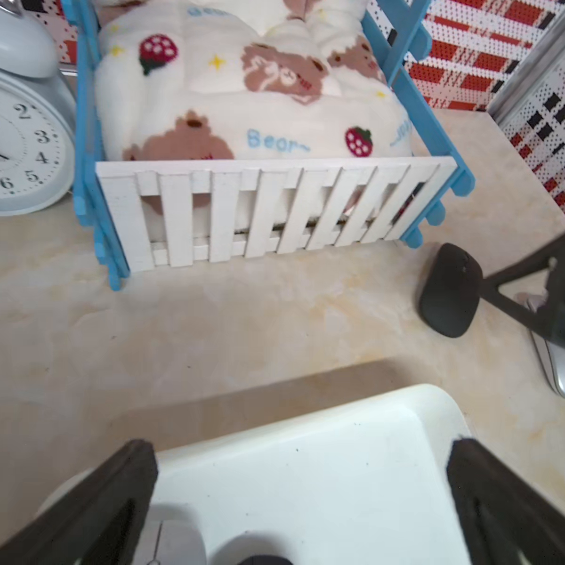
Tell me how far into the scene the black mouse at (449, 299) sits, measured from the camera. Depth: 327 millimetres.
How wide do my fingers need to spread to hold the black mouse at (449, 299)? Something like 61 millimetres.
